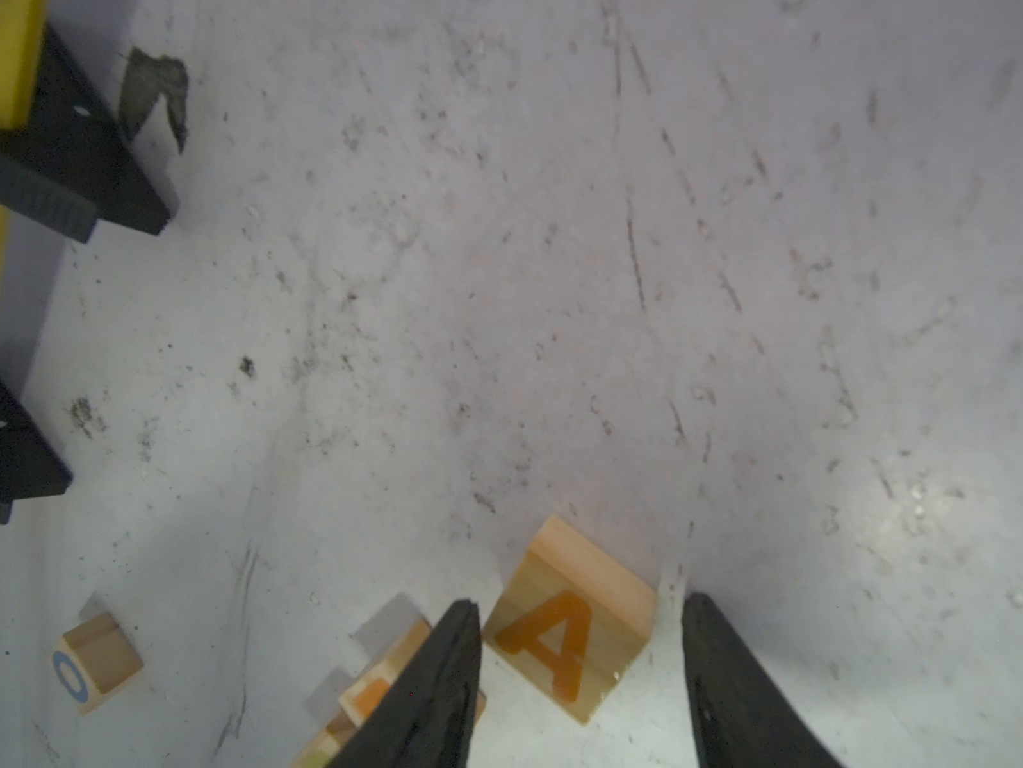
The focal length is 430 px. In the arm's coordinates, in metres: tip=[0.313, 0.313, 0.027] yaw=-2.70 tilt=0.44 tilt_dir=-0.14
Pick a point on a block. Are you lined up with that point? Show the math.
Block: at (569, 625)
Spot straight below the gripper: (579, 620)
Gap right in the picture ≈ 0.000 m
Gap up in the picture ≈ 0.001 m
Picture right, in the arm's axes = (cos(yaw), sin(yaw)) = (cos(-2.70), sin(-2.70)) = (-0.904, -0.427)
Picture up, in the arm's axes = (-sin(yaw), cos(yaw)) = (0.427, -0.904)
Move = gap right * picture right + gap up * picture up = 0.000 * (-0.904, -0.427) + 0.001 * (0.427, -0.904) = (0.000, -0.001) m
Goal = tip + move = (0.313, 0.313) + (0.000, -0.001) = (0.313, 0.312) m
Distance to move = sqrt(0.000^2 + (-0.001)^2) = 0.001 m
Lined up (within 0.02 m)? 0.001 < 0.02, so yes
